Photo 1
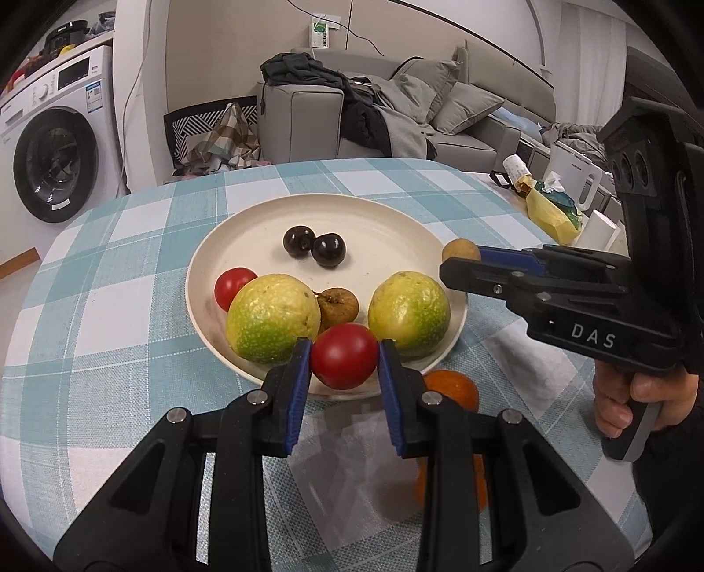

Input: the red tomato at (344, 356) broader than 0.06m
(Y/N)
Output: N
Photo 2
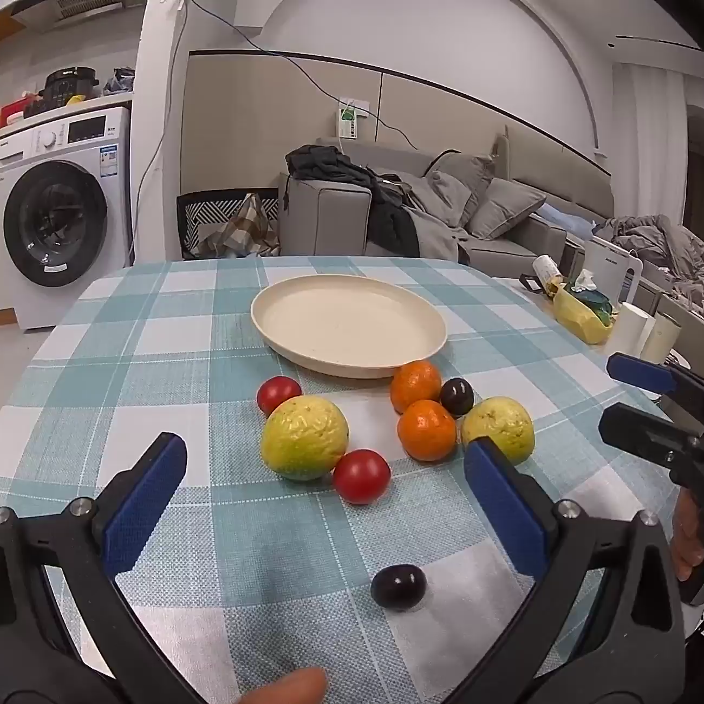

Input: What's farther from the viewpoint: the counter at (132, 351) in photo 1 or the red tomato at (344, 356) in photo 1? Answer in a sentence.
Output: The counter is further away.
